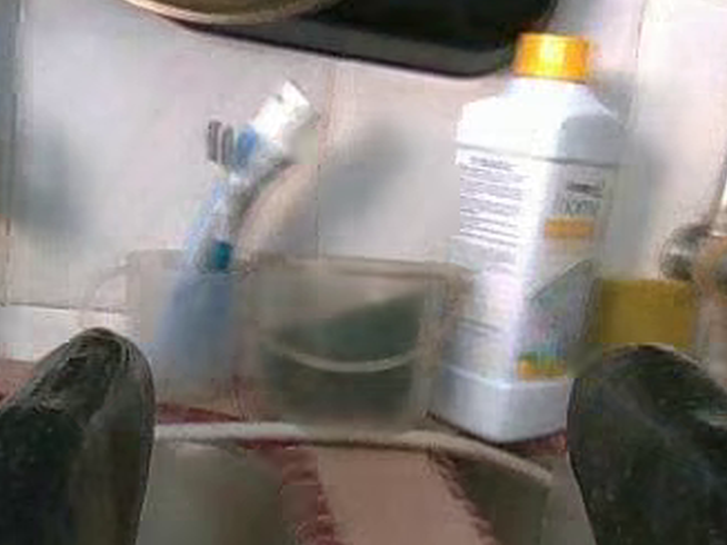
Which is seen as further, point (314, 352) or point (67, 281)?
point (67, 281)

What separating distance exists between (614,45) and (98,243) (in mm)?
351

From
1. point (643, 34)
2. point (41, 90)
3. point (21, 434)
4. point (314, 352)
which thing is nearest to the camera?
point (21, 434)

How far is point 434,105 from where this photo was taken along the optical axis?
58.3 cm

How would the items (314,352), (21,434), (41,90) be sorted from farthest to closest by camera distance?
(41,90), (314,352), (21,434)

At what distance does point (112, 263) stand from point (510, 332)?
24.7cm

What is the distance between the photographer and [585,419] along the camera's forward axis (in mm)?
102

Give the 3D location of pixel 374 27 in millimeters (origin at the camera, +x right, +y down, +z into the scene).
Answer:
(5, -141, 532)

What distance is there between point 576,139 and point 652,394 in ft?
1.410

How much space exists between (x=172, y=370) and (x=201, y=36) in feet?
0.658

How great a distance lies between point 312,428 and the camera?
482 millimetres

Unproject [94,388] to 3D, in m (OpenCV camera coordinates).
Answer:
(-0.026, 0.011, 0.083)

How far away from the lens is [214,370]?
525 millimetres

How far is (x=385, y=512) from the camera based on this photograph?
0.414 m

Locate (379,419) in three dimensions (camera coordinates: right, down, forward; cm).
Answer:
(0.8, 7.9, 48.5)

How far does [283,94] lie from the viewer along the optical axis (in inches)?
19.09

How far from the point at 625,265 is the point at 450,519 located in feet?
0.908

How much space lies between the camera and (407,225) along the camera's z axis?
0.592m

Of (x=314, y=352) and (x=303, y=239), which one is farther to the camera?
(x=303, y=239)

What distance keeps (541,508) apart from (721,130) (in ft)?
0.956

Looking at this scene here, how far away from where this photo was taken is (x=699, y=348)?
24.29 inches

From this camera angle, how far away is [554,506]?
493 millimetres

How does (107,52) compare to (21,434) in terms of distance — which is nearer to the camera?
(21,434)
